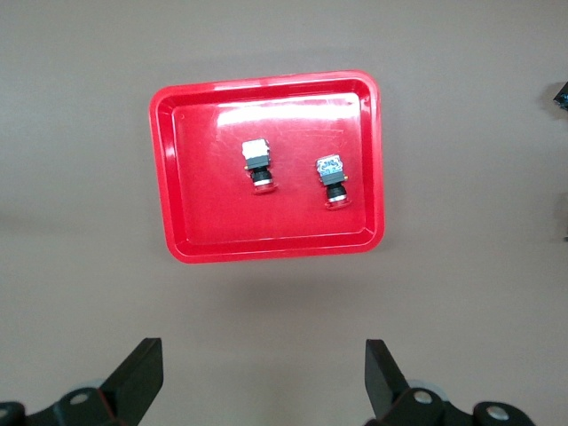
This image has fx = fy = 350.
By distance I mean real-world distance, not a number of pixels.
how far between the spot at pixel column 504, row 302 and the spot at pixel column 542, row 152
=> 0.248 m
Where in the image do you see the red tray, and how far from the camera (in m)? Don't guess: give 'absent' if it isn't shown.
=> column 266, row 82, 0.499 m
